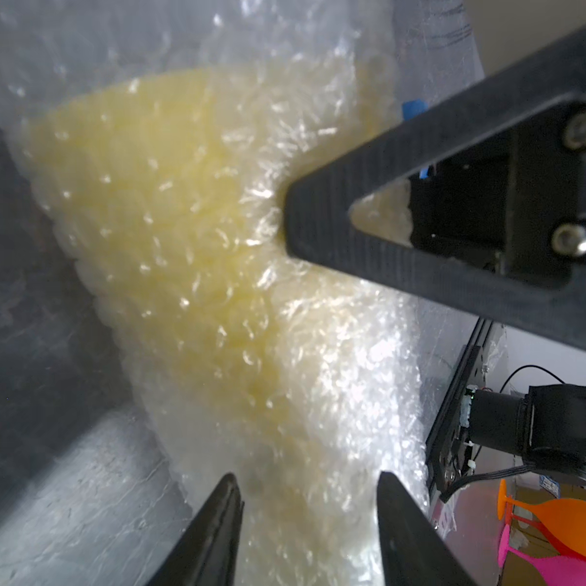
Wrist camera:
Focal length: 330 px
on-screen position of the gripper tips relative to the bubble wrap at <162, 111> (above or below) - Below.
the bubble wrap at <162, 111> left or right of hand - Left.
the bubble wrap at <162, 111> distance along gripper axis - 8 millimetres.
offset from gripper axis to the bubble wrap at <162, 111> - Left 28 millimetres; up 89 millimetres.
